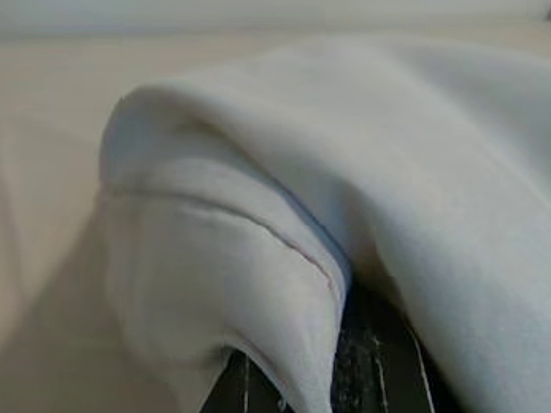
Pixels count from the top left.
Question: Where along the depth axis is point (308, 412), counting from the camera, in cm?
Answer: Approx. 6.8 cm

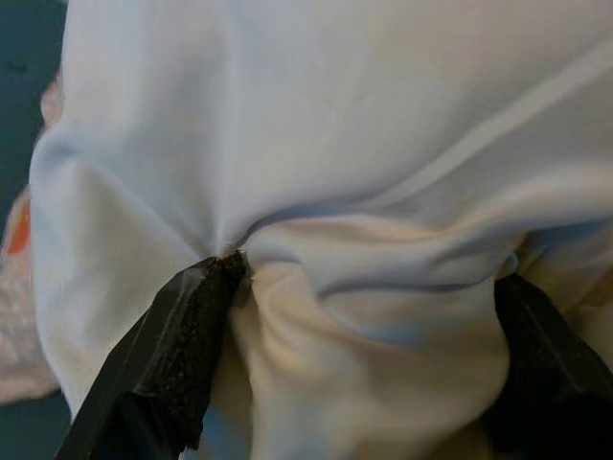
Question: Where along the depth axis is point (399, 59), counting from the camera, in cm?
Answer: Approx. 6.3 cm

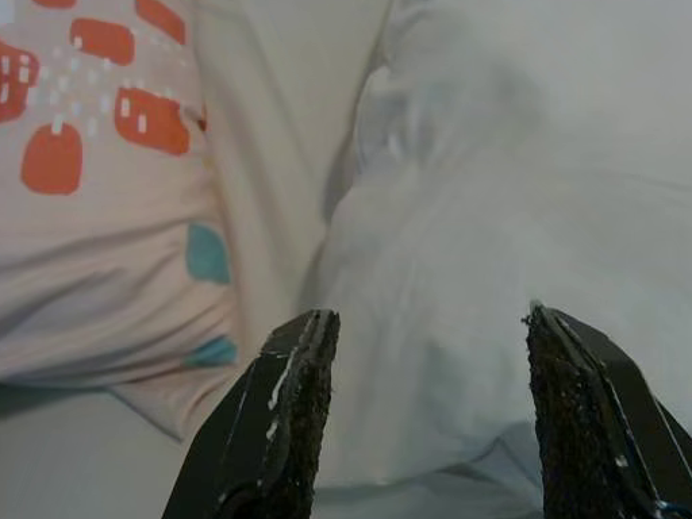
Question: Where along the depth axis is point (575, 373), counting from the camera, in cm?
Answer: Approx. 8.8 cm

